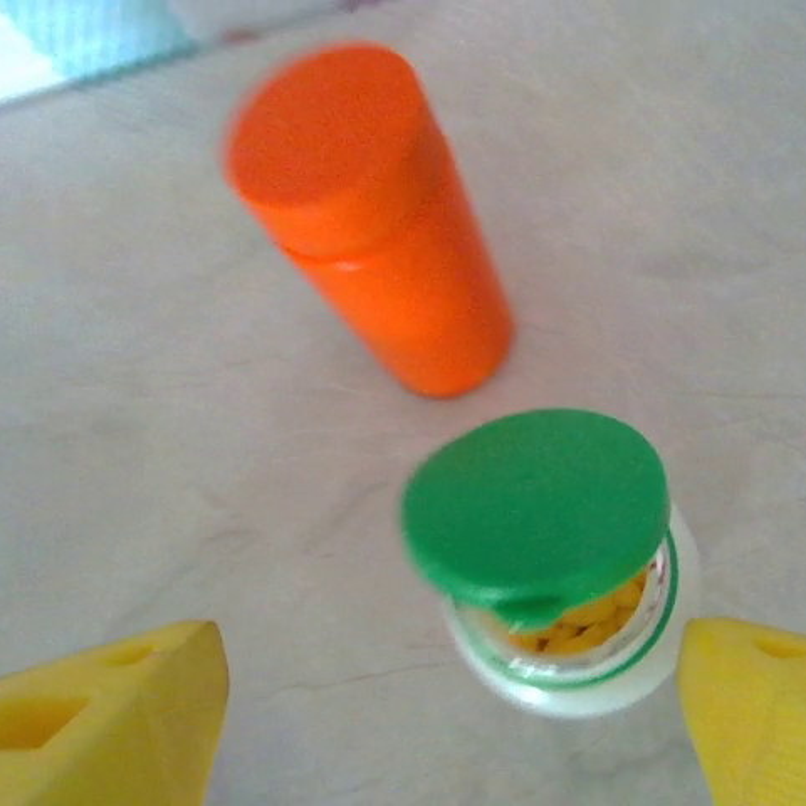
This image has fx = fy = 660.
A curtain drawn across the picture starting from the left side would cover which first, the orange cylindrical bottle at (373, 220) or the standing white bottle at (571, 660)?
The orange cylindrical bottle
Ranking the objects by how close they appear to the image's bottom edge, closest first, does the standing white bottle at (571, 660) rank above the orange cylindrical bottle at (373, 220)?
Yes
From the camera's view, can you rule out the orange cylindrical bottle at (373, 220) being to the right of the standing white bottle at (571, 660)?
Yes
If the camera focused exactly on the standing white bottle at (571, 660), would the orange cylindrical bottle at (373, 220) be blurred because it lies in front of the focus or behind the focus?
Behind the focus
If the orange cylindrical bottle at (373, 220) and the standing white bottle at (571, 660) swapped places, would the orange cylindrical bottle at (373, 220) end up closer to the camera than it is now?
Yes
